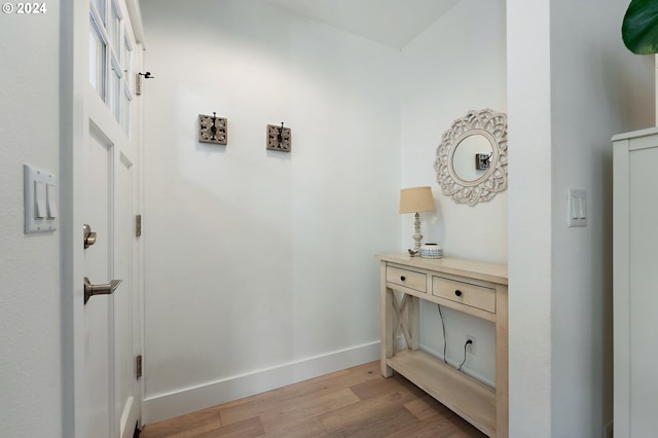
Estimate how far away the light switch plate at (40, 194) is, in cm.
44.8
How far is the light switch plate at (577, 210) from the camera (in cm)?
96.7
